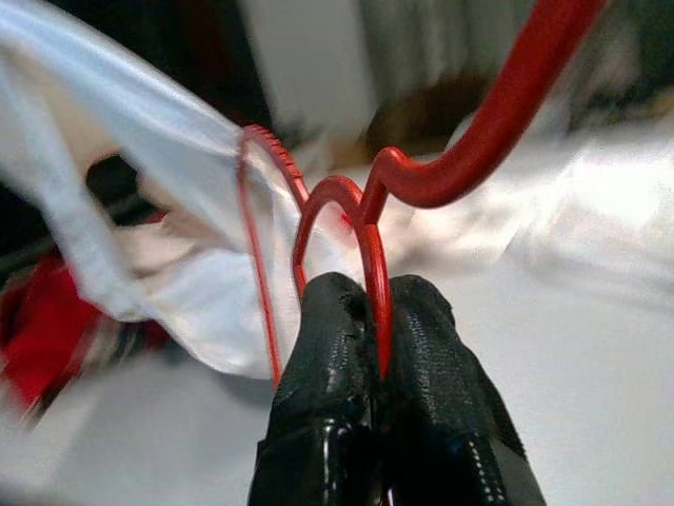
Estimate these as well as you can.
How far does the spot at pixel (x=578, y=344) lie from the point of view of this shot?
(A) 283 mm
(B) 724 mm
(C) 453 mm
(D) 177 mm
(A)
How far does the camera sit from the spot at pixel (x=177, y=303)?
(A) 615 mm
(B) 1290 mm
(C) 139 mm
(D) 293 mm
(D)
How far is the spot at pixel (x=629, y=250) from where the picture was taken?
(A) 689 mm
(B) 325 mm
(B)
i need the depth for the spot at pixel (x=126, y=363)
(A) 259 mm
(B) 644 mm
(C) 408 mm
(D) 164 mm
(C)
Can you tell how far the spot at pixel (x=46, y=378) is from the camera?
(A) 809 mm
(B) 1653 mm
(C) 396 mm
(C)
